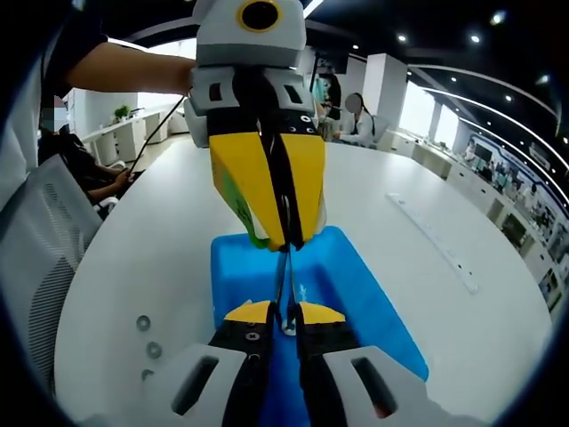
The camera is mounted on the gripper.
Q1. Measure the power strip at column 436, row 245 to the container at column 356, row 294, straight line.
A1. 24.0 cm

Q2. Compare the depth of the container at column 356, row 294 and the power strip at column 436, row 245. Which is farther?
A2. the power strip

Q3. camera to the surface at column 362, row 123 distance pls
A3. 181.6 cm

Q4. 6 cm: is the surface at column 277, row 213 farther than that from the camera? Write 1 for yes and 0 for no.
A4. 1

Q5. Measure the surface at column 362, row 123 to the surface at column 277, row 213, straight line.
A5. 221.6 cm

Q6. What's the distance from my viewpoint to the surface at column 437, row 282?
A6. 19.2 cm

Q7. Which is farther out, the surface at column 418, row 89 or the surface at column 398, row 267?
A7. the surface at column 418, row 89

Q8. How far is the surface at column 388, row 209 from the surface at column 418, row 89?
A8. 507.1 cm

